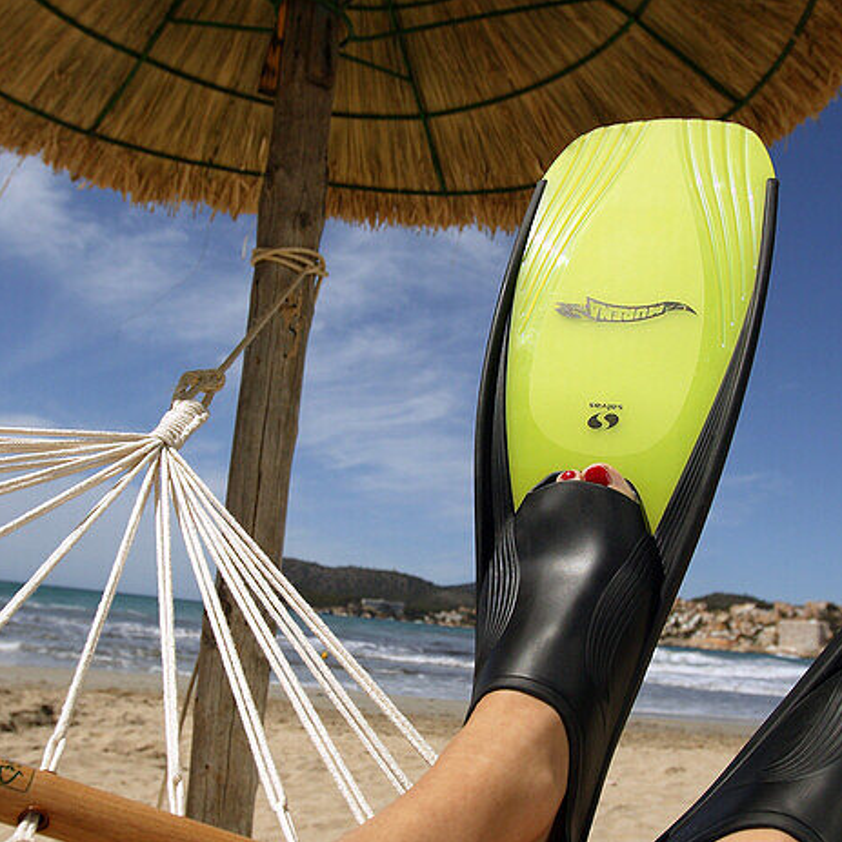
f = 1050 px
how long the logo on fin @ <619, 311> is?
84 millimetres
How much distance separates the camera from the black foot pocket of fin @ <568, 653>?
486 millimetres
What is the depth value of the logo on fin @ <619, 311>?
642 millimetres
